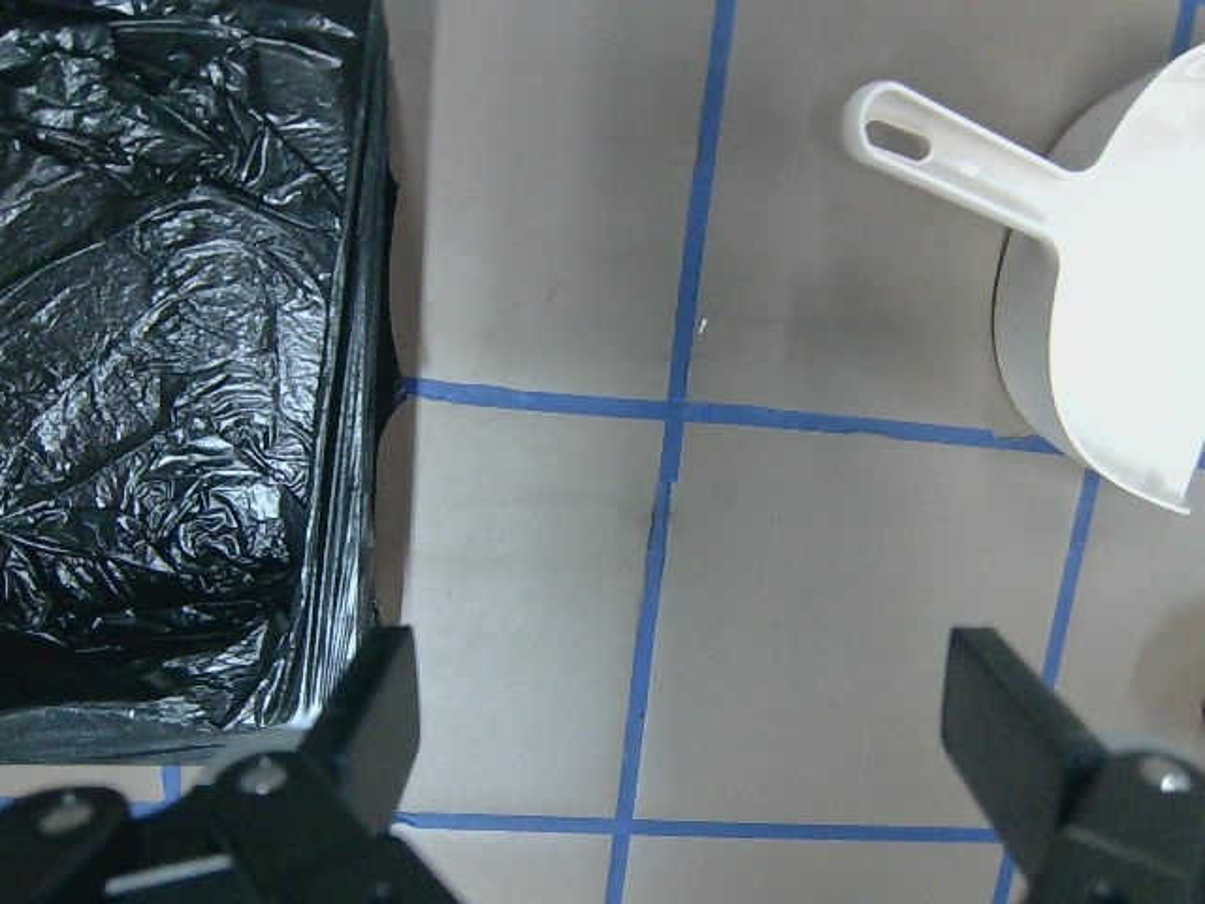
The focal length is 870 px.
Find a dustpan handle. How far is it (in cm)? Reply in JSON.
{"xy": [900, 132], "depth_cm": 37.1}
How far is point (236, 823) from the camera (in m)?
0.090
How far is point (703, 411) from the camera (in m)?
0.447
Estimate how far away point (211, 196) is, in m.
0.392
